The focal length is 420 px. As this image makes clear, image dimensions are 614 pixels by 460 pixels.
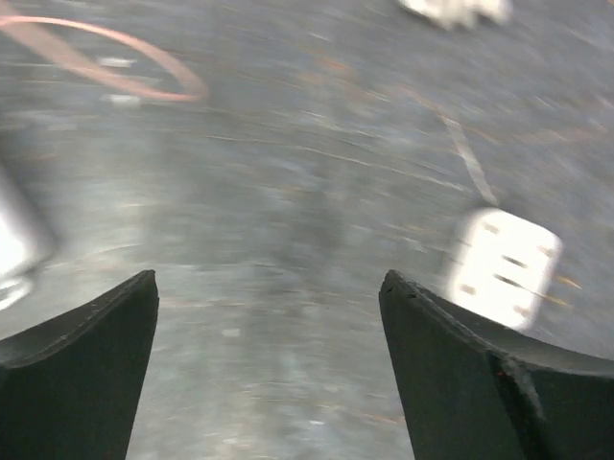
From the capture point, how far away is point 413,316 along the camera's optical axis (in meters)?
0.117

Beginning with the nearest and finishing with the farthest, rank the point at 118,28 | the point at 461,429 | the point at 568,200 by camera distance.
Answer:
the point at 461,429 → the point at 118,28 → the point at 568,200

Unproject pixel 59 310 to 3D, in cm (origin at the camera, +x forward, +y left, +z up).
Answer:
(24.5, 15.4, -5.0)

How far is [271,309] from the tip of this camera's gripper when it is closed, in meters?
0.117

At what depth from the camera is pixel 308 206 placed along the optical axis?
0.861 feet

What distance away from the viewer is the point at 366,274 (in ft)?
0.878

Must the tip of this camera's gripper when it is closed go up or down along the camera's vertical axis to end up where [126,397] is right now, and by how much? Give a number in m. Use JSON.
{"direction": "down", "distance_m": 0.030}

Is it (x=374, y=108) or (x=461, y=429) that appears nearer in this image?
(x=461, y=429)

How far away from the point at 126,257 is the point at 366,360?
16.5cm

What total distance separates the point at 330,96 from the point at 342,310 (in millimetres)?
135

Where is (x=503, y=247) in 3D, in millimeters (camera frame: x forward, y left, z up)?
(261, -118, -11)

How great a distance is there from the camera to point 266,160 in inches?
10.20

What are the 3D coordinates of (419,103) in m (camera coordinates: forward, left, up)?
(0.271, -0.071, 0.080)

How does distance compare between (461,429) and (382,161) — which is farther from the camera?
(382,161)

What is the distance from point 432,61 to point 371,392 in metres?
0.215

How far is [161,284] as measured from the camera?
25.2 centimetres

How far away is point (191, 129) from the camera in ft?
0.830

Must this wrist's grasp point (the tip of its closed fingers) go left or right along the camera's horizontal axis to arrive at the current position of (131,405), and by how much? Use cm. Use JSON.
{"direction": "left", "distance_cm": 3.8}

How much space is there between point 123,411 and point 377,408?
0.196 m

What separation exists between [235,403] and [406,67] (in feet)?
0.786

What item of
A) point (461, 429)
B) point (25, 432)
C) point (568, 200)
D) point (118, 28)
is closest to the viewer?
point (25, 432)

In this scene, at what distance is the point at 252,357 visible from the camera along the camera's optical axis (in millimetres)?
259

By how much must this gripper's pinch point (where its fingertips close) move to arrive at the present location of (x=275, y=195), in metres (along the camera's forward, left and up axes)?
(0.111, 0.006, 0.039)

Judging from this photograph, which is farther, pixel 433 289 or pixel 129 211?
pixel 433 289

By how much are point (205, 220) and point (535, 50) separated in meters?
0.239

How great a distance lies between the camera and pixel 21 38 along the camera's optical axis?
0.240 meters

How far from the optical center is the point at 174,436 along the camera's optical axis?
254 millimetres
